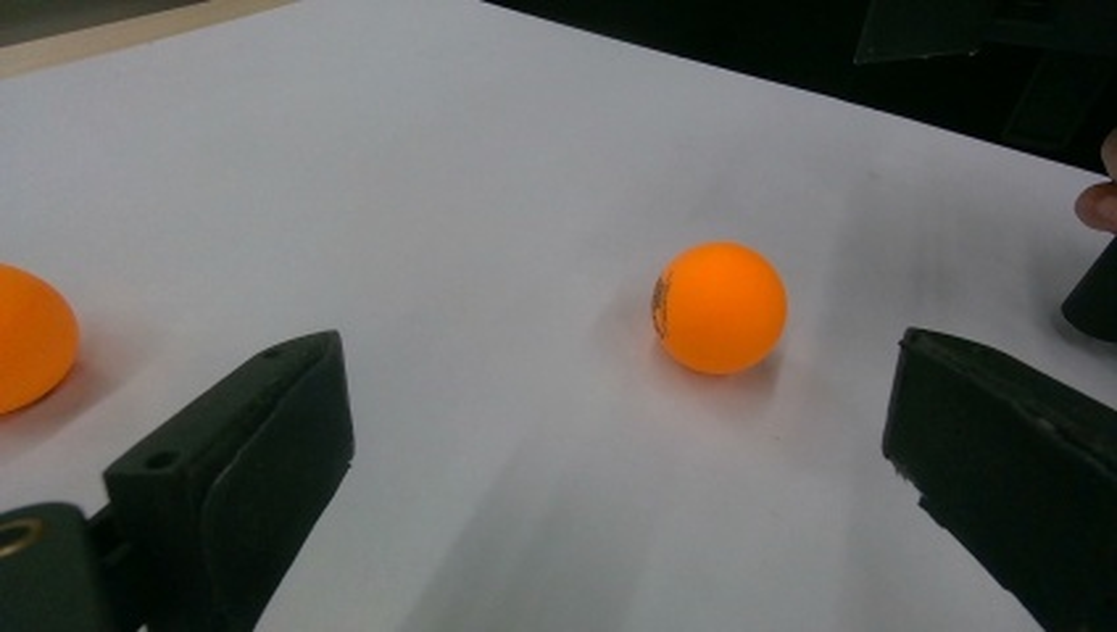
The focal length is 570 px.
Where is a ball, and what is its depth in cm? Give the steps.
Position in the image: (720, 306)
Edges: (654, 309), (786, 309)
Apparent size = 786 − 654 = 132 px
Real size ≈ 3.7 cm
Depth = focal length × real size / apparent size = 570 × 3.7 / 132 = 16.0 cm
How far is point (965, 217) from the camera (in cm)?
27.0
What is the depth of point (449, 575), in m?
0.131
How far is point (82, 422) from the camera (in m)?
0.149
